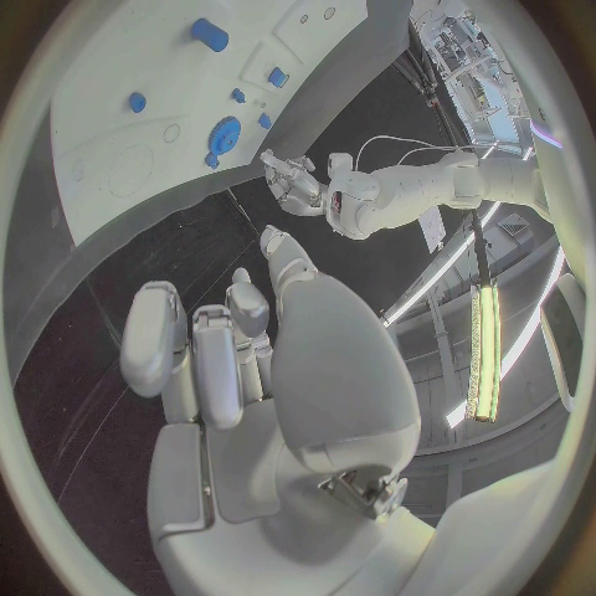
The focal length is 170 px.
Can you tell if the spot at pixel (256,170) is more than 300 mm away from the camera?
yes
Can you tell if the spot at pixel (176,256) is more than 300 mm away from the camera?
yes
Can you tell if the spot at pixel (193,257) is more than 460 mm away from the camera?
yes
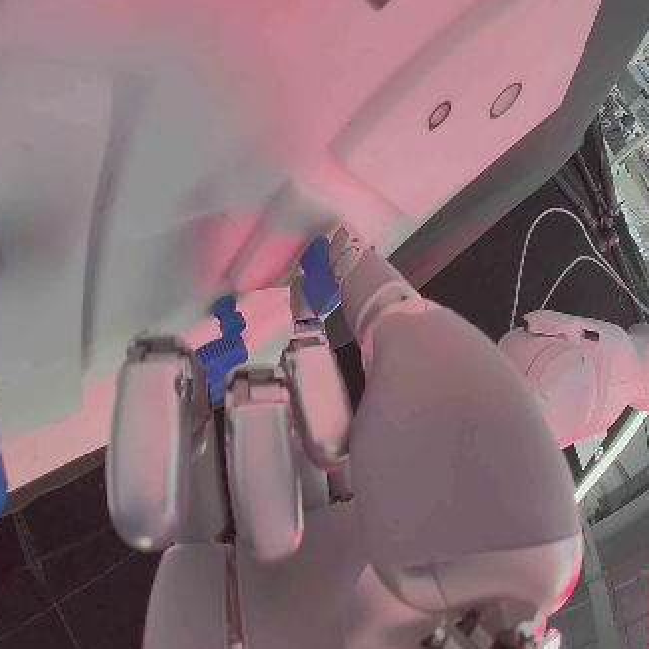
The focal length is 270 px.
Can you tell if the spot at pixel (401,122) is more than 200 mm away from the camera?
no
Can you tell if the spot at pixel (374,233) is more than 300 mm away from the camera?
no
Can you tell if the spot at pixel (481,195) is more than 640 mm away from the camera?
no
